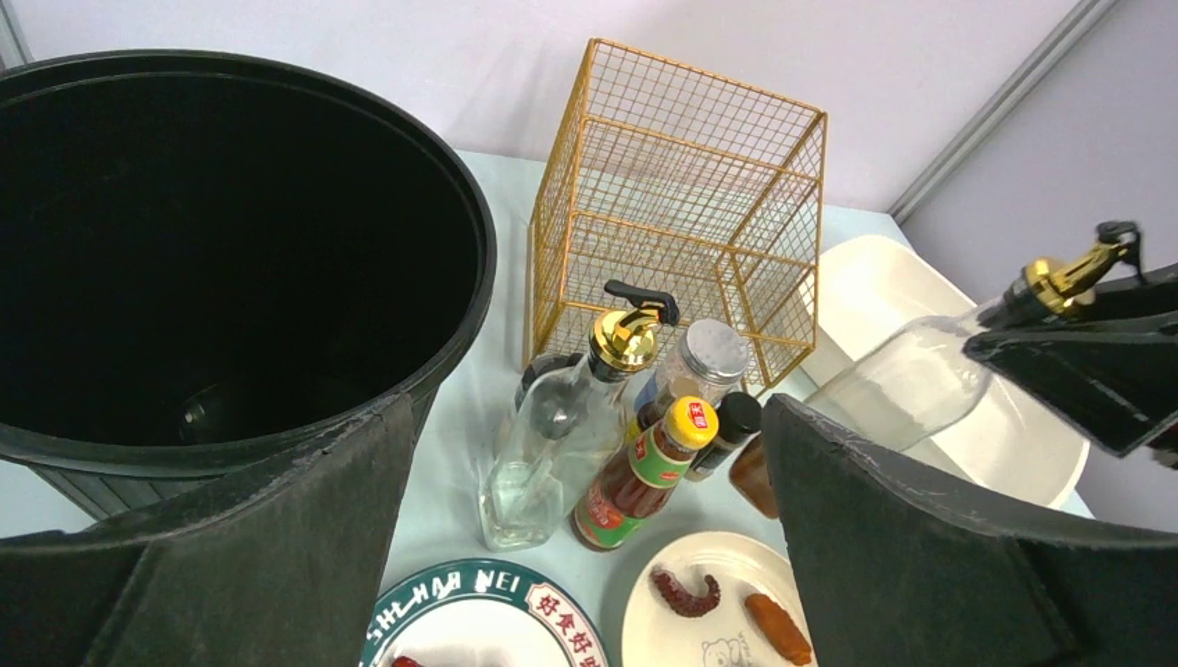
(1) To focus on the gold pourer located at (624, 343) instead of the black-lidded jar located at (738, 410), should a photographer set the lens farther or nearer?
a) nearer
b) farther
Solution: a) nearer
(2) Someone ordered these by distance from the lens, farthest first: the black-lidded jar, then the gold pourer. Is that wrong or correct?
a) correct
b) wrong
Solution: a) correct
